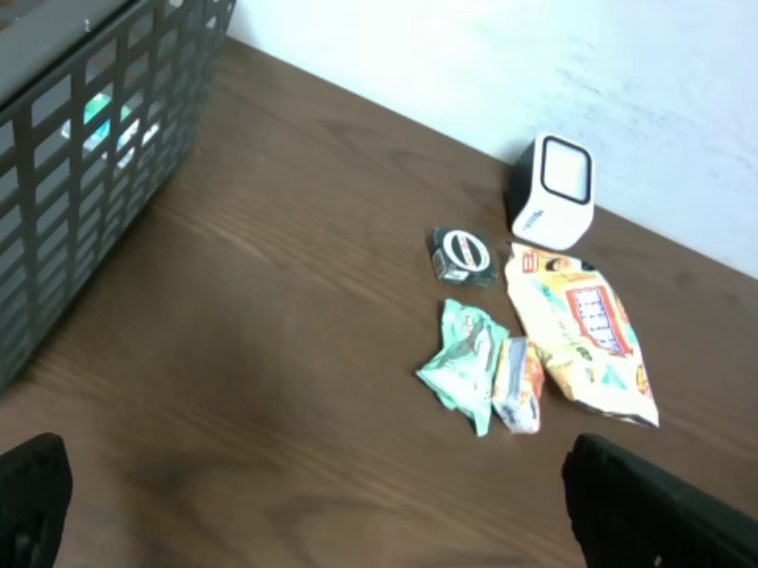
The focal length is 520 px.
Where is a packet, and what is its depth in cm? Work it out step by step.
Position in the image: (567, 305)
Endpoints: (539, 249), (624, 419)
Size in pixels = sqrt((624 - 539)**2 + (419 - 249)**2) = 190 px
Real size ~ 19.3 cm
Distance from the camera = focal length * real size / size in pixels = 520 * 19.3 / 190 = 52.8 cm
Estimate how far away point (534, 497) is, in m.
0.434
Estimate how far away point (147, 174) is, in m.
0.380
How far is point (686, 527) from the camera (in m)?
0.063
